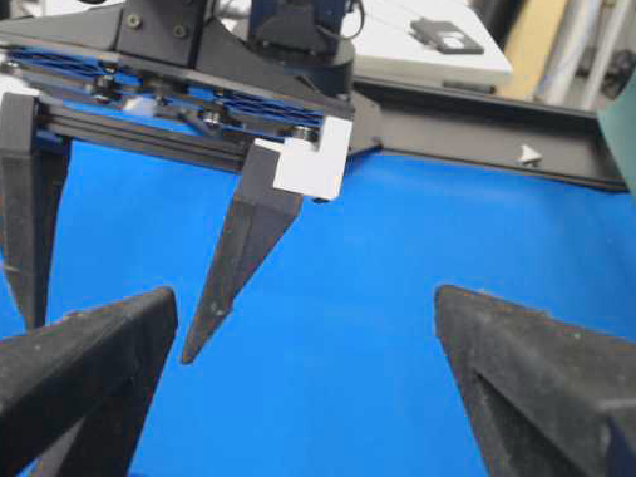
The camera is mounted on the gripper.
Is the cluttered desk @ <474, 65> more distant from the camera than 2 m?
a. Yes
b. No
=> b. No
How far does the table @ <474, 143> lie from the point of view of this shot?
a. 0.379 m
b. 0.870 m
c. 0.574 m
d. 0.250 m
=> b. 0.870 m
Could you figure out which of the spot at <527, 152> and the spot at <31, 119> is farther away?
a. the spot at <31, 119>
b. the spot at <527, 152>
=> b. the spot at <527, 152>
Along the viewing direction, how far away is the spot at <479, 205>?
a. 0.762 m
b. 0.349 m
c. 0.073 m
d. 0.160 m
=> a. 0.762 m
